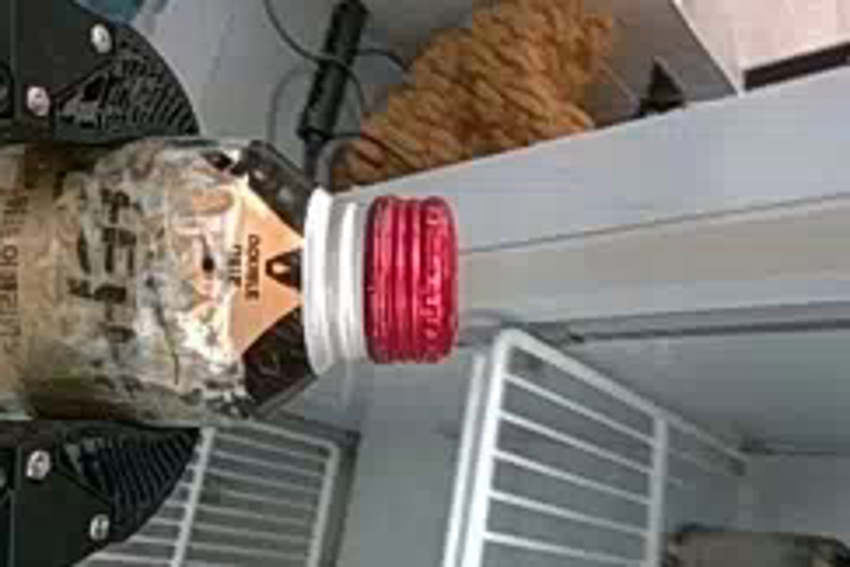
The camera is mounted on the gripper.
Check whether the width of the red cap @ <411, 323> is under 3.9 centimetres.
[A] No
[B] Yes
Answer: B
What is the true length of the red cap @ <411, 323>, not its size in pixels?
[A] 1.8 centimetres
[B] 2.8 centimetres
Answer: B
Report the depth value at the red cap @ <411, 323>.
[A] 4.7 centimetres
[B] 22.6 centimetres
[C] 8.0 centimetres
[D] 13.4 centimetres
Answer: D
